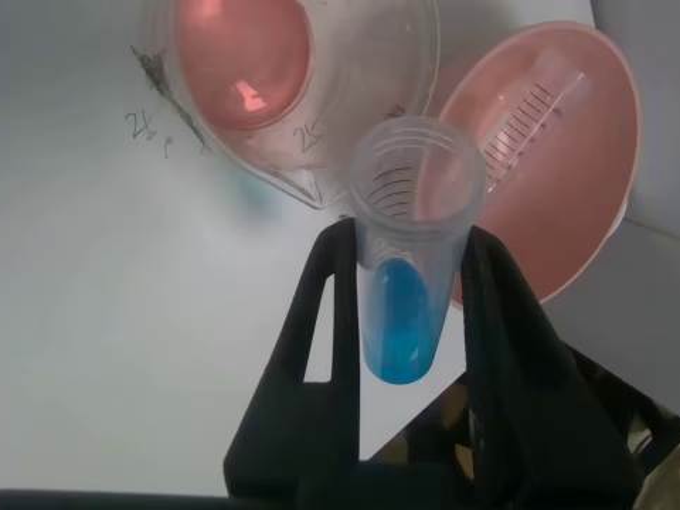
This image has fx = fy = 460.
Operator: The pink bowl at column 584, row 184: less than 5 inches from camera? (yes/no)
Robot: No
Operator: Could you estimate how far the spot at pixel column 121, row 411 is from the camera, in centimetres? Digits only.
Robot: 25.9
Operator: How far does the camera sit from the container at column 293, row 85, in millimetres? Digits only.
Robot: 230
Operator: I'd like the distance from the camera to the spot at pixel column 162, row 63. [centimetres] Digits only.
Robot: 20.5
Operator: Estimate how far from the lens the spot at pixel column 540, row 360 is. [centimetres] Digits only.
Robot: 8.1
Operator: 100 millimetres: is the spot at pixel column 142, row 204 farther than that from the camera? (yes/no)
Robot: Yes
